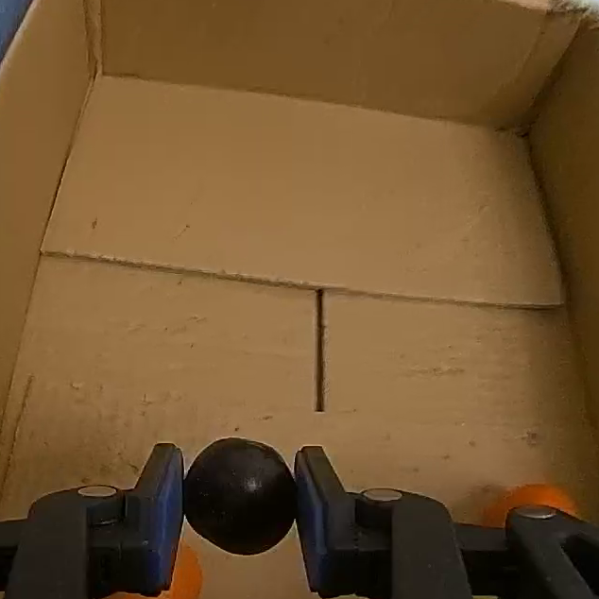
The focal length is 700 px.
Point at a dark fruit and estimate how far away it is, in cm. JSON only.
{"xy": [239, 509], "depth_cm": 13.3}
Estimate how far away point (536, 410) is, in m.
0.31
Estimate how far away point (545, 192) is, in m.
0.38
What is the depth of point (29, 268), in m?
0.32
